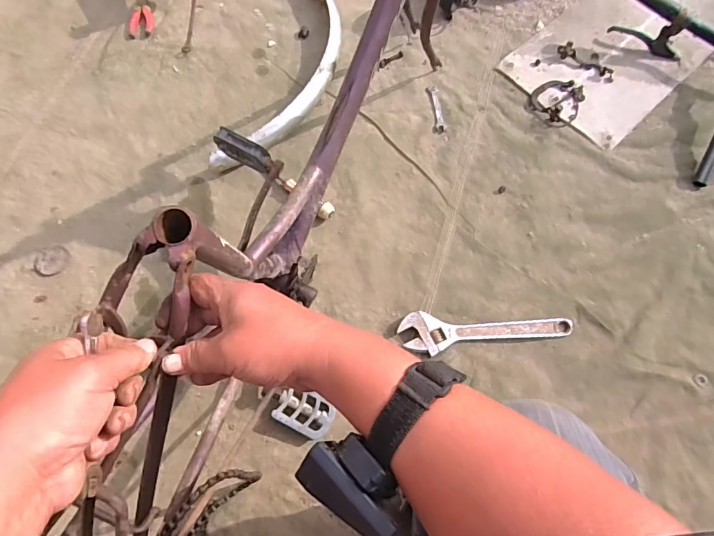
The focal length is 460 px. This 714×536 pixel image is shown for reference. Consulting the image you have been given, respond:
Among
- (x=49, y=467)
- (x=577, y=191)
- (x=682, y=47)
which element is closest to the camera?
(x=49, y=467)

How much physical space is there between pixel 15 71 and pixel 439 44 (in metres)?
0.906

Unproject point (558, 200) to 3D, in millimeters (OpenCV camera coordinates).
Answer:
(374, -126, 855)

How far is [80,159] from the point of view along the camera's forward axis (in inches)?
36.03

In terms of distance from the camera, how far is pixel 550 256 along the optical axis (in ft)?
2.733

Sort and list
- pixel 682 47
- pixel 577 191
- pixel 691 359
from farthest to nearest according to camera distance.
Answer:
pixel 682 47 > pixel 577 191 > pixel 691 359

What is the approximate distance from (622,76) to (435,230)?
0.548 meters

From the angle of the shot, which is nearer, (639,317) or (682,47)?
(639,317)

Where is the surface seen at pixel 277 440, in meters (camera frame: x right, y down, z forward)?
(-0.127, 0.277, 0.737)

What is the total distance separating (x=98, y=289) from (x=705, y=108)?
3.987ft

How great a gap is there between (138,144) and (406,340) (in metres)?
0.657

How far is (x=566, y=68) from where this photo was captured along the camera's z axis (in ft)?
3.174

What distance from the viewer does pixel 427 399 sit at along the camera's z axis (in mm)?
267

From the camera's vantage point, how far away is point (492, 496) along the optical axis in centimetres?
23.3

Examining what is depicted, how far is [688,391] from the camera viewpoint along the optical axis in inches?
29.00

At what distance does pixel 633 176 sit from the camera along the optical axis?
2.933ft

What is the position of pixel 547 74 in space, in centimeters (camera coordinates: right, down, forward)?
(39.7, -40.4, 96.0)

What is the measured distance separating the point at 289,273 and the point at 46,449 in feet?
1.516

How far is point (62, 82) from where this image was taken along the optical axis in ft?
3.185

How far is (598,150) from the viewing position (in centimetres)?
90.8

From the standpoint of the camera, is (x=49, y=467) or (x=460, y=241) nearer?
(x=49, y=467)

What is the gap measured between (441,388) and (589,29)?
3.407ft
